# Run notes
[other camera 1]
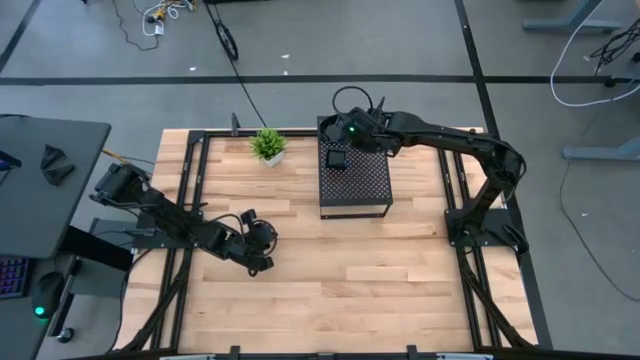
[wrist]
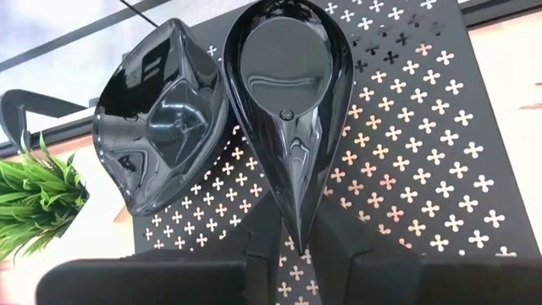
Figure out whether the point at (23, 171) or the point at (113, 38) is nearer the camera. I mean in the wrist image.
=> point at (23, 171)
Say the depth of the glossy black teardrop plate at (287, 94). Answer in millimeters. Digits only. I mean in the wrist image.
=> 95
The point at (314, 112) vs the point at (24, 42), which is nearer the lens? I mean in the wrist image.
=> point at (314, 112)
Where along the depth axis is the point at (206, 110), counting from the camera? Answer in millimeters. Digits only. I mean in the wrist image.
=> 154
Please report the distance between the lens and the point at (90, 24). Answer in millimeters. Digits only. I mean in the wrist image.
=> 1609
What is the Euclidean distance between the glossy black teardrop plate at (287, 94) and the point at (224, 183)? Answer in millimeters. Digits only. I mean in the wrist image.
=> 90
